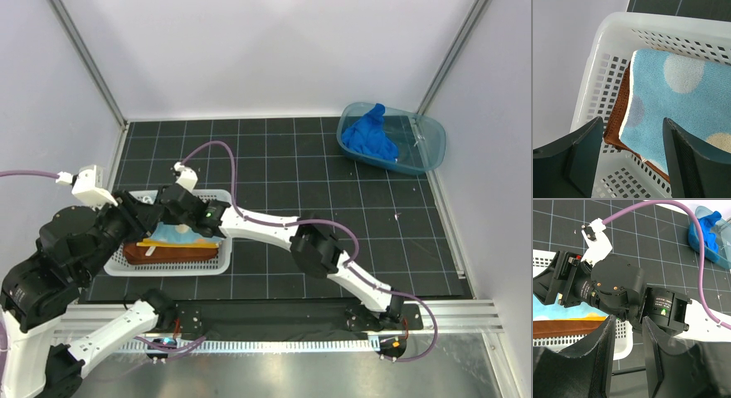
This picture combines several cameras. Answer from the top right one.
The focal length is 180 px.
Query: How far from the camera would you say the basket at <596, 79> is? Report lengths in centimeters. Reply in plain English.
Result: In this image, the depth of the basket at <596, 79> is roughly 24.3 centimeters.
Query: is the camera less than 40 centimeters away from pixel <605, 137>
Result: Yes
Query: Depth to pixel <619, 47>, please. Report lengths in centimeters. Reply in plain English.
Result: The z-distance from the camera to pixel <619, 47> is 23.5 centimeters.
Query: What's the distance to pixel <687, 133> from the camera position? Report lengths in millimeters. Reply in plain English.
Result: The depth of pixel <687, 133> is 107 millimeters.
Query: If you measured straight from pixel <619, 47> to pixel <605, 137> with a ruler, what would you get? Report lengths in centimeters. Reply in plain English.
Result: Going straight from pixel <619, 47> to pixel <605, 137> covers 13.7 centimeters.
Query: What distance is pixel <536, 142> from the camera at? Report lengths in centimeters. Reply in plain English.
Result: The camera is separated from pixel <536, 142> by 41.3 centimeters.
